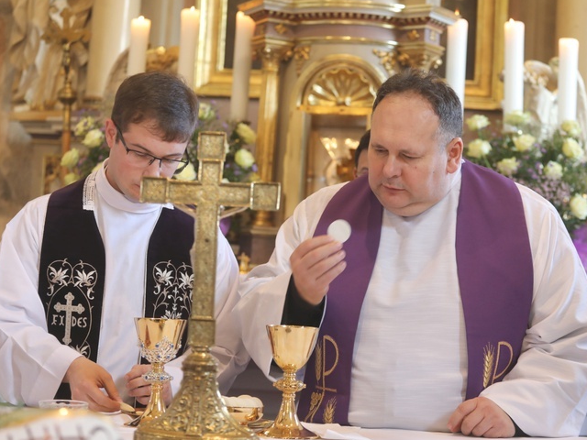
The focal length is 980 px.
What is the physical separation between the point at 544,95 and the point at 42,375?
4.35 meters

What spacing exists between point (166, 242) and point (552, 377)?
1.39 m

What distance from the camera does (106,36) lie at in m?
7.58

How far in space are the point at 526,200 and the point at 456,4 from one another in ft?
15.4

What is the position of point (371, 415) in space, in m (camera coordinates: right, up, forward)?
(0.23, -0.59, 2.96)

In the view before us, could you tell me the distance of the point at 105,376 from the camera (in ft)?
9.08

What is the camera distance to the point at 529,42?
784 centimetres

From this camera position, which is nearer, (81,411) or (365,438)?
(81,411)

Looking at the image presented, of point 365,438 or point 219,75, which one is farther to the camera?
point 219,75

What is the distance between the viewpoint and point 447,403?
2.94 metres

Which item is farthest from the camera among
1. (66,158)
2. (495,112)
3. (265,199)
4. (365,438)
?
(495,112)

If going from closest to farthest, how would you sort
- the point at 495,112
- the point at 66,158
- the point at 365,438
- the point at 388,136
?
the point at 365,438, the point at 388,136, the point at 66,158, the point at 495,112

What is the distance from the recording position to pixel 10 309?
307 centimetres

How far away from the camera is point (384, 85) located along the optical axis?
3.19 meters

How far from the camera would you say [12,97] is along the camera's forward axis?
7905 mm

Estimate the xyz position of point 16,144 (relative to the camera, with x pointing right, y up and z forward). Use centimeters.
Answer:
(-223, 61, 791)

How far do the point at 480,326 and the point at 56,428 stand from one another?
187 cm

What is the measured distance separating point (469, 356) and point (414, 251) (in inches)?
16.4

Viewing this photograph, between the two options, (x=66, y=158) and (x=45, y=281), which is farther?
(x=66, y=158)

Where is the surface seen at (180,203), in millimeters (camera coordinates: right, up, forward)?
(-228, 34, 1975)

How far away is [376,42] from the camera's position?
21.1 ft

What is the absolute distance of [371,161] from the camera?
10.3 ft

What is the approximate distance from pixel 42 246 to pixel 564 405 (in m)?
1.76
